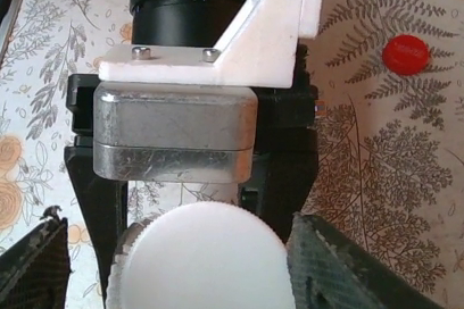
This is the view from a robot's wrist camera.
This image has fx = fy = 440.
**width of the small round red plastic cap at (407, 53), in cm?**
3 centimetres

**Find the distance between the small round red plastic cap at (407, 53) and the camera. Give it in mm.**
320 millimetres

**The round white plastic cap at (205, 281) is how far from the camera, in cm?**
9 centimetres

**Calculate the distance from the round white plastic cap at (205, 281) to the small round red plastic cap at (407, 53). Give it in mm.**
289 millimetres

